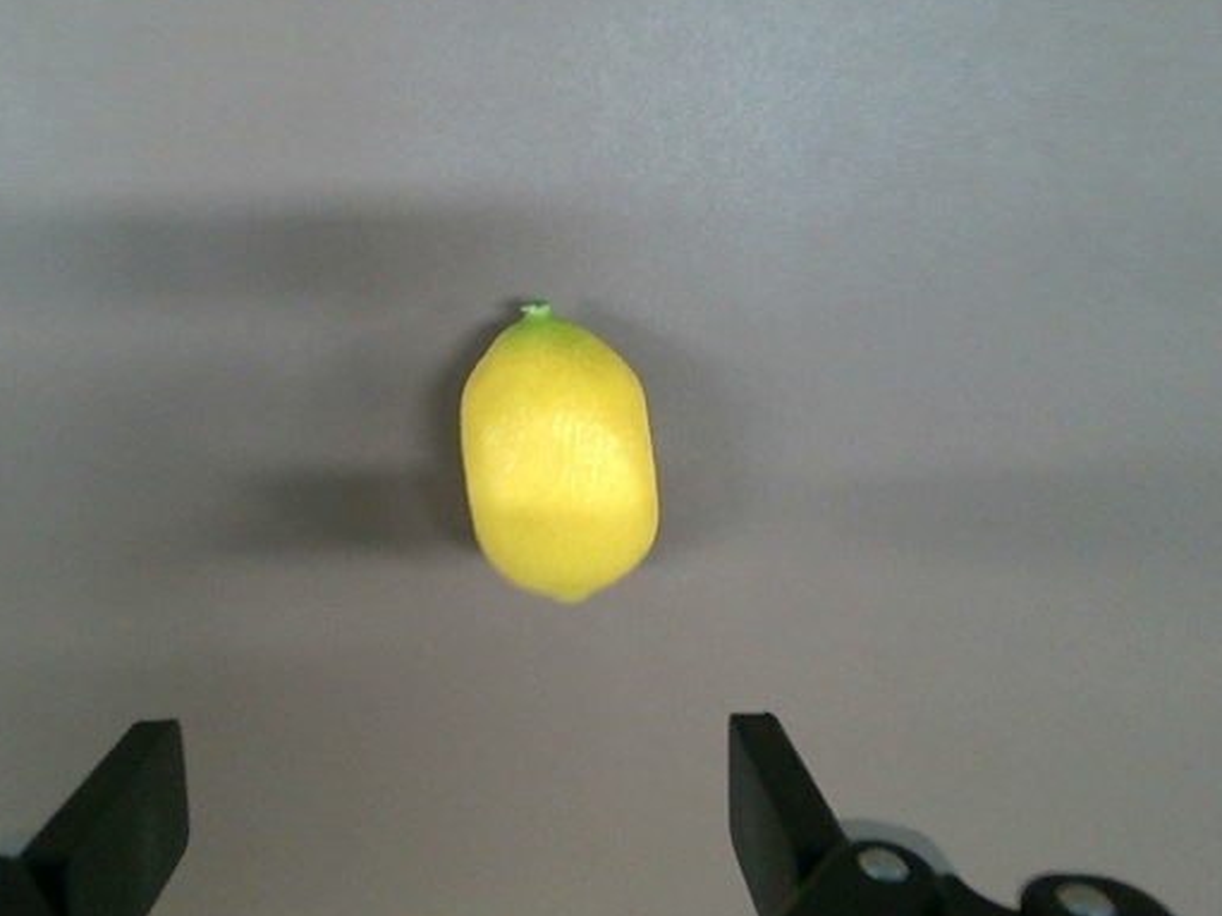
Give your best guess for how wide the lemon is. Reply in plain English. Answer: I'd put it at 56mm.
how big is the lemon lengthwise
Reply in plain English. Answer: I'd put the lemon at 94mm.
